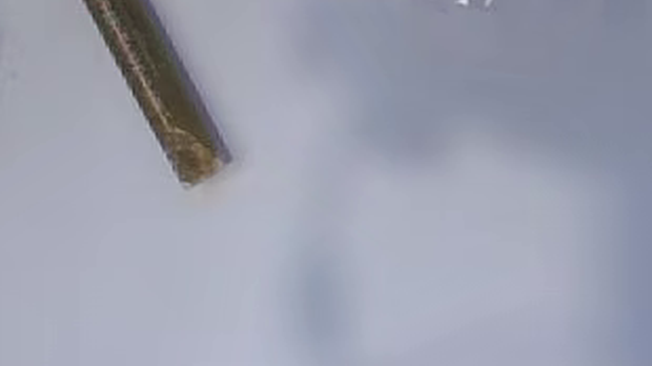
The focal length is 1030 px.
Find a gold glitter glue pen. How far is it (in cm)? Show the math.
Location: (165, 78)
Edge pixels: (100, 27), (146, 3)
Apparent size = √((146 - 100)² + (27 - 3)²) = 52 px
Physical size ≈ 1.5 cm
Distance from the camera = focal length × physical size / apparent size = 1030 × 1.5 / 52 = 29.7 cm
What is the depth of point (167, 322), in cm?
32.3
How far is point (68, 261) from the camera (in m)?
0.324
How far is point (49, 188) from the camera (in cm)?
32.2
